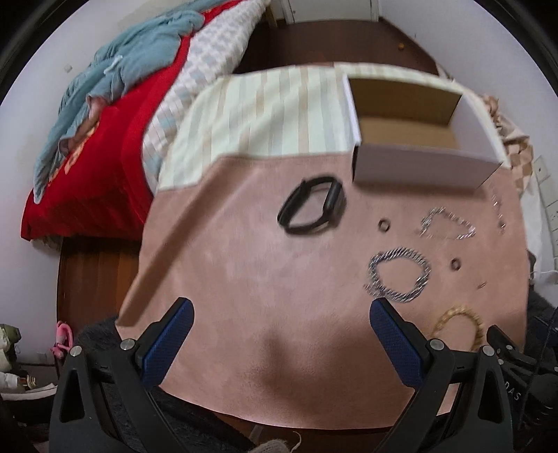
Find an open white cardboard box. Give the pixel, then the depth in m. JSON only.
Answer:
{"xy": [415, 139], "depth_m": 0.226}

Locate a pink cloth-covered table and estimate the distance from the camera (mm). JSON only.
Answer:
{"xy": [244, 279], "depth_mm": 225}

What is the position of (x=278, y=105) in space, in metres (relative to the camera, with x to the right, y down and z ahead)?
(-0.003, -0.189, 0.267)

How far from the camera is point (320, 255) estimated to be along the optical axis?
0.709 ft

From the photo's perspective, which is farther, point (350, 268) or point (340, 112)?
point (340, 112)

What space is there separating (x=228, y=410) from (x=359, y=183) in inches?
12.10

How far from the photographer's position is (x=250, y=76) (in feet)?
1.111

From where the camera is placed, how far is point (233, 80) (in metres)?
0.344

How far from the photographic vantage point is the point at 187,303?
0.334ft

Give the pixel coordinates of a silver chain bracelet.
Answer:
(399, 274)

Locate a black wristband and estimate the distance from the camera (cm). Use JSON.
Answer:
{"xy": [311, 204], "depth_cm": 23.3}

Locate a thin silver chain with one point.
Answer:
(448, 227)

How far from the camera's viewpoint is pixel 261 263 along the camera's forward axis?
0.742 ft

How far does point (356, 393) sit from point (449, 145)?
0.333 metres

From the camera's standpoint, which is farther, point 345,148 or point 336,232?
point 345,148

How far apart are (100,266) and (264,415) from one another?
1191 millimetres

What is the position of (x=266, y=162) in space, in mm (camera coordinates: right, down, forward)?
(-18, -94, 261)

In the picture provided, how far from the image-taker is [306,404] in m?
0.172

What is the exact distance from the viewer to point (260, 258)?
22.8cm

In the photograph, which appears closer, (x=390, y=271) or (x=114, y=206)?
(x=390, y=271)

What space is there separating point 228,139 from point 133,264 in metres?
0.845

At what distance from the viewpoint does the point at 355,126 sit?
16.9 cm
